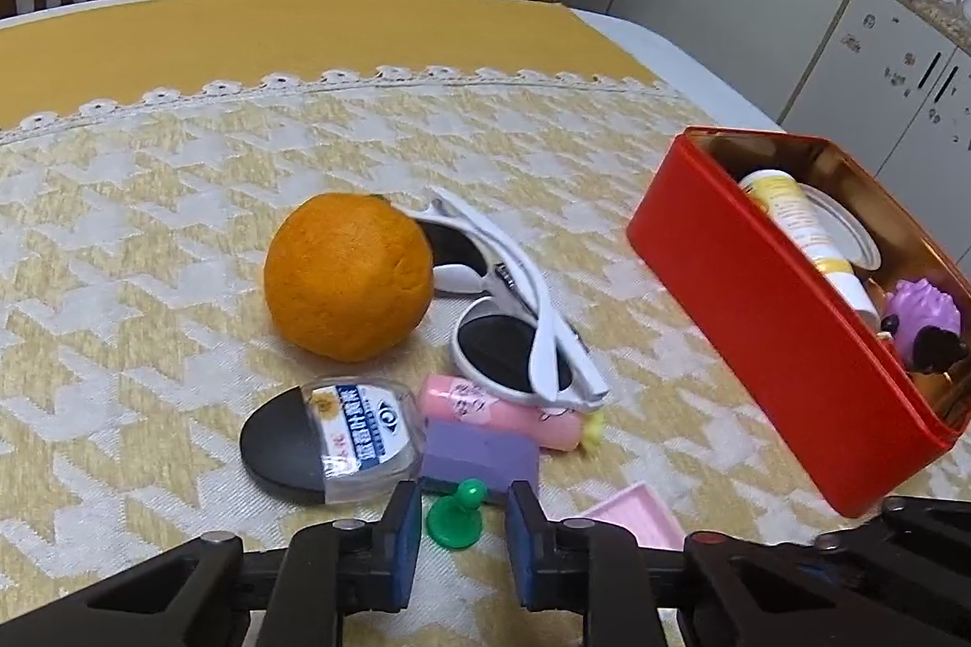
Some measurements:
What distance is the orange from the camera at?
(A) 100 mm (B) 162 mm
(B)

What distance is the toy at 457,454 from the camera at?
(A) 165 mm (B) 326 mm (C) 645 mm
(A)

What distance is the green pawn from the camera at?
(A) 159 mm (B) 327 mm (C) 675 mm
(A)

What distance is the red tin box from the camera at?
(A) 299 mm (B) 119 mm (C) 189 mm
(C)

